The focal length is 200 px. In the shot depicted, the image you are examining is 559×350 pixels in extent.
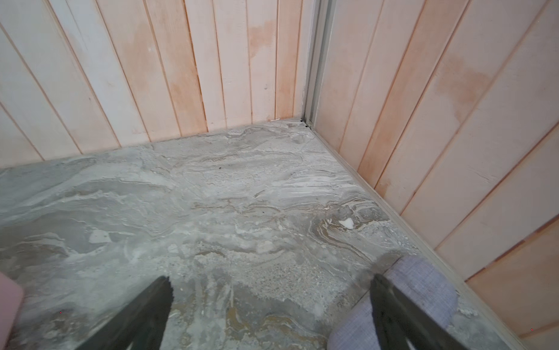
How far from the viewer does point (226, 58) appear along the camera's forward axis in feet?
1.437

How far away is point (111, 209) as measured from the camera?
304 mm

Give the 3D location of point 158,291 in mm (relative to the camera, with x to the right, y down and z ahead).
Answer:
(-50, 45, 81)

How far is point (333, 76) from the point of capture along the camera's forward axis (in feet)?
1.589

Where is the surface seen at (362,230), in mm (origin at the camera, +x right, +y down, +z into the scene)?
(122, 76, 308)

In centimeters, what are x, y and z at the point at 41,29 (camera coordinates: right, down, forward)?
(-39.4, -22.7, 30.5)

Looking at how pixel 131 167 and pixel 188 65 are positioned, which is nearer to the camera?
pixel 131 167

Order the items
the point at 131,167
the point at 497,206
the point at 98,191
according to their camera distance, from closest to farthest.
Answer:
the point at 497,206 < the point at 98,191 < the point at 131,167

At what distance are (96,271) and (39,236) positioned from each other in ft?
0.388

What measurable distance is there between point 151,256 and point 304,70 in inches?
19.70

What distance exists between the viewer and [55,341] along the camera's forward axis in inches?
7.47

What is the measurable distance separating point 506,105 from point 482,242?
0.541 feet

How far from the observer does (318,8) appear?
443mm

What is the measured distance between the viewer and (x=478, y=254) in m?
0.295

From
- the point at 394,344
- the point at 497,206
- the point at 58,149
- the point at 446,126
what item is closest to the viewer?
the point at 394,344

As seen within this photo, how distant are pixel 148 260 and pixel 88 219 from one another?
130 millimetres

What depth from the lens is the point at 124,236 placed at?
274 mm

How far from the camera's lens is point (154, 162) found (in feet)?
1.272

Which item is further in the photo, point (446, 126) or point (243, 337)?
point (446, 126)

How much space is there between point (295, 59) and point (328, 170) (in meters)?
0.281

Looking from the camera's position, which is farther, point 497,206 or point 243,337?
point 497,206

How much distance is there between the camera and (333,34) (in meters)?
0.453

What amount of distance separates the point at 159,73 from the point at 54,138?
0.826 feet
